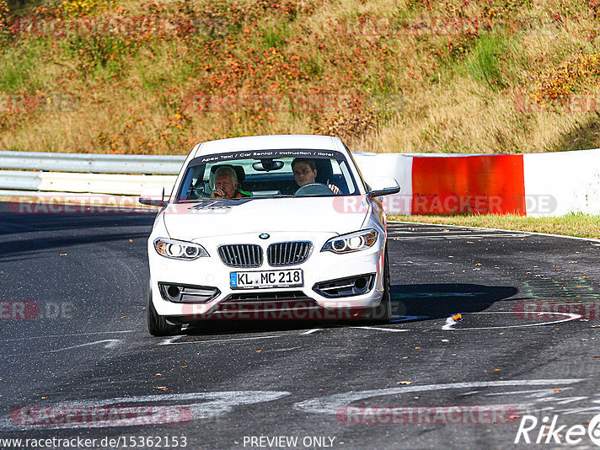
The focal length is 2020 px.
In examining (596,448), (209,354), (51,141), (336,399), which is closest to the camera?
(596,448)

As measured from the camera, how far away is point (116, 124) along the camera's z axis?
70904 mm

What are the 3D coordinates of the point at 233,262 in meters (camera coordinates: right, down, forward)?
(-0.51, 0.29, 15.54)

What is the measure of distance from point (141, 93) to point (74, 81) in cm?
477

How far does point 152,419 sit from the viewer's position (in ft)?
36.6

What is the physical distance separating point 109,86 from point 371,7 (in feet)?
34.3

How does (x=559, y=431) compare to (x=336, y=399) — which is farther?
(x=336, y=399)

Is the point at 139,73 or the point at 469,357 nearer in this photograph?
the point at 469,357

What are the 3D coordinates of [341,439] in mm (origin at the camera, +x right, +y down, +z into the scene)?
(206, 1057, 9939)

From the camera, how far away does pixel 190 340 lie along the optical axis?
1623cm

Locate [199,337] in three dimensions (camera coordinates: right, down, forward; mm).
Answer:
(-826, 922, 16527)

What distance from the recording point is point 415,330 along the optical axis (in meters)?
15.9

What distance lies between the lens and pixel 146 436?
10488 mm

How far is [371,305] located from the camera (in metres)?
15.9

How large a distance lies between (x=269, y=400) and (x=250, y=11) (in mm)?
66621

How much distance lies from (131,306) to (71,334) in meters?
2.82

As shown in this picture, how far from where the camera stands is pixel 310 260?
15438 millimetres

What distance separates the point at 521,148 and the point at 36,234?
2023cm

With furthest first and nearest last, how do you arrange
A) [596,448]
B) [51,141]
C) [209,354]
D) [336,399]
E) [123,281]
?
[51,141]
[123,281]
[209,354]
[336,399]
[596,448]

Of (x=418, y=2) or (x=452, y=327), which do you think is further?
(x=418, y=2)

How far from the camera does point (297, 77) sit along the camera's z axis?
69375 millimetres

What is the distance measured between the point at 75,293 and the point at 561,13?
1752 inches

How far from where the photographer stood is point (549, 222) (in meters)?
32.2
